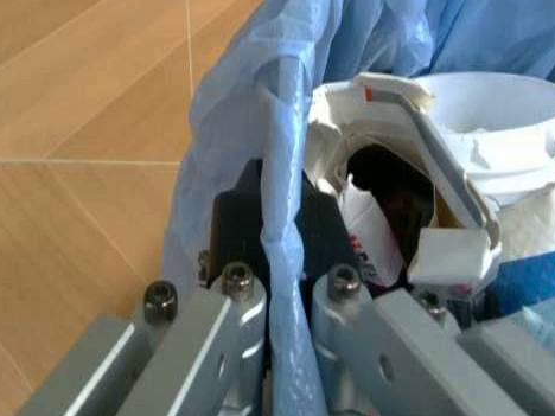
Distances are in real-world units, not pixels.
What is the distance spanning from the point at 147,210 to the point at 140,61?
0.22 metres

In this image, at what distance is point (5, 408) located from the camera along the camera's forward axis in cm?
37.7

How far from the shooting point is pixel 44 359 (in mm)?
404

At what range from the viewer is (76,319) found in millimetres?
429

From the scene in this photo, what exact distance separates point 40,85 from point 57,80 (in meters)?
0.03

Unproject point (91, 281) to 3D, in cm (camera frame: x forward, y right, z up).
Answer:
(45.0, -22.6, -6.7)

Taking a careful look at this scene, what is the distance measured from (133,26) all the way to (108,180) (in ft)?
0.80

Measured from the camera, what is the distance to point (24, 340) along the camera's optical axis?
0.40 meters

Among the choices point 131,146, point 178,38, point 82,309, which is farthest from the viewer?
point 178,38

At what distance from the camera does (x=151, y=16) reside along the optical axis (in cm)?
65.4

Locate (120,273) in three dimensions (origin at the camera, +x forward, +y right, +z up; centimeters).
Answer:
(46.4, -19.6, -6.1)

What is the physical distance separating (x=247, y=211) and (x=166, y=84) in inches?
21.07

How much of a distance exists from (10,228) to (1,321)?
0.09 m

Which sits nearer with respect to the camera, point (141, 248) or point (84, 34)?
point (141, 248)

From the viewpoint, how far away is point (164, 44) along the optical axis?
2.081ft

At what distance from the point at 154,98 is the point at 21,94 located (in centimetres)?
19.1

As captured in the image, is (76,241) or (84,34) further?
(84,34)

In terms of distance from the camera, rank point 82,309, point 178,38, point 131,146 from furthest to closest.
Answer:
1. point 178,38
2. point 131,146
3. point 82,309

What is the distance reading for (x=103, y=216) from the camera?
0.48 metres

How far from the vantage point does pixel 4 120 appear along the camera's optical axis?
19.38 inches

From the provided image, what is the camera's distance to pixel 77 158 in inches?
19.79

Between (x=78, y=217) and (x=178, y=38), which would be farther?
(x=178, y=38)

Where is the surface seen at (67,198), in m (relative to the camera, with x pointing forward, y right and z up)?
(0.477, -0.276, 0.009)
